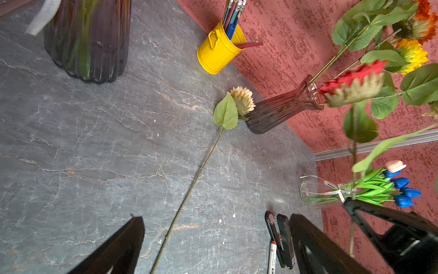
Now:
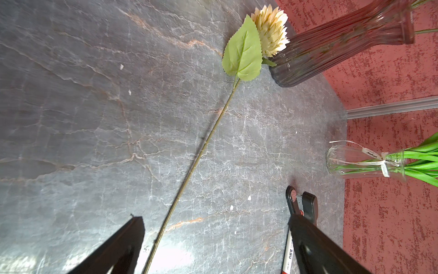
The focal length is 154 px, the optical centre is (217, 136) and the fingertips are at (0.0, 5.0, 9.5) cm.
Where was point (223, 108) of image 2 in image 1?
[213, 146]
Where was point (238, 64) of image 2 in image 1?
[223, 119]
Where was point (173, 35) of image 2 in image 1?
[183, 102]
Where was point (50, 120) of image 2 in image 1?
[117, 148]
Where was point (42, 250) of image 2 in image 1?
[102, 226]
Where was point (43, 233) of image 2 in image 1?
[104, 215]
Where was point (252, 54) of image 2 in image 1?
[231, 113]
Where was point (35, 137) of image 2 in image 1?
[109, 157]
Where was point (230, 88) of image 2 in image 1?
[218, 134]
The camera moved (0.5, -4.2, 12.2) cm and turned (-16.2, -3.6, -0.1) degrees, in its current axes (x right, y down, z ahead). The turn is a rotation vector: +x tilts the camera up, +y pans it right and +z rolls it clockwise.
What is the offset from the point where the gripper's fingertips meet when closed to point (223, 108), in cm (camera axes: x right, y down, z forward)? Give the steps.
Same point in image 1: (213, 146)
Lens distortion: small
With the camera's turn undone = (213, 146) rotated by (16.2, 3.6, 0.1) degrees = (223, 102)
Parallax in y = 102 - 108 = -6 px, too small to triangulate
Depth by eye: about 27.8 cm
Right of the camera: about 1.1 cm
Down from the camera: about -4.6 cm
Offset = (right, down, depth) - fingertips = (1.1, -4.6, 27.8) - (0.0, 5.0, 9.5) = (1.1, -9.6, 18.3) cm
If I closed now, would that point be between the fingertips? no
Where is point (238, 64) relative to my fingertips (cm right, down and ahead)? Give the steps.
Same point in image 1: (223, 119)
Lens distortion: small
With the camera's turn undone = (223, 119) rotated by (16.2, 3.6, 0.1) degrees = (234, 72)
Parallax in y = 72 - 64 = 8 px, too small to triangulate
Depth by eye: about 27.7 cm
Right of the camera: about 3.9 cm
Down from the camera: about -12.0 cm
Offset = (right, down, depth) - fingertips = (3.9, -12.0, 27.7) - (0.0, 5.0, 9.5) = (3.9, -17.0, 18.2) cm
If I closed now, would that point be between the fingertips? no
